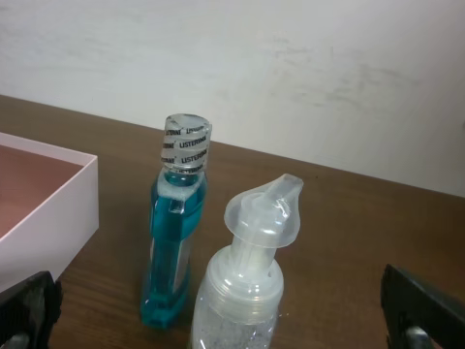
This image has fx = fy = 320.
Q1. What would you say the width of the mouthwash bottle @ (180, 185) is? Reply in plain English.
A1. Just about 0.032 meters.

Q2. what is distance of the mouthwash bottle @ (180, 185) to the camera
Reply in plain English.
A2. Depth: 0.209 meters.

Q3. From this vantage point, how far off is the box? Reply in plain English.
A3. Approximately 0.348 meters.

